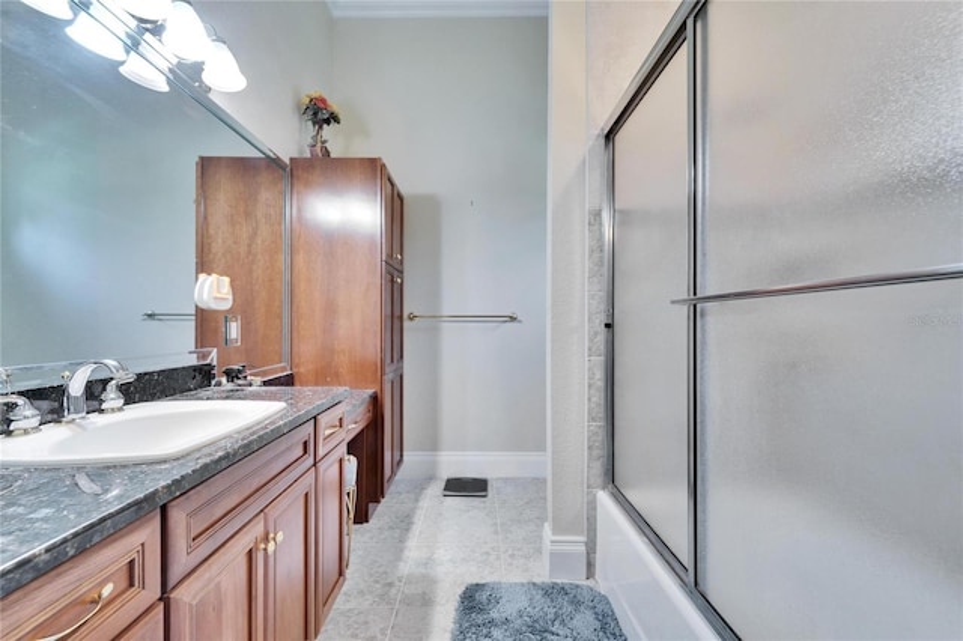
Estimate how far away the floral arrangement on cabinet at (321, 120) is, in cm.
217.6
